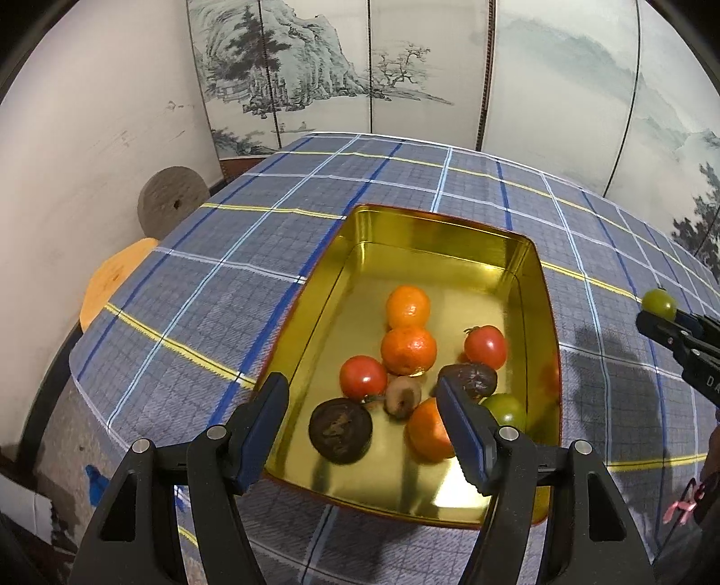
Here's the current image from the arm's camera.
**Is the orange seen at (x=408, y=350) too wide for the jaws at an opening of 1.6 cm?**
yes

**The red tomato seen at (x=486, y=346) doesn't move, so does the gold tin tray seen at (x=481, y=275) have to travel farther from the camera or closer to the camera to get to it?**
closer

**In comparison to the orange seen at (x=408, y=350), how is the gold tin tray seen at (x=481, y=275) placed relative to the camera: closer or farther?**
farther

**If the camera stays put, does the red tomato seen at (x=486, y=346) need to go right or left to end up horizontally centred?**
left

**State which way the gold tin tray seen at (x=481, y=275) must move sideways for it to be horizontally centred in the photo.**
left

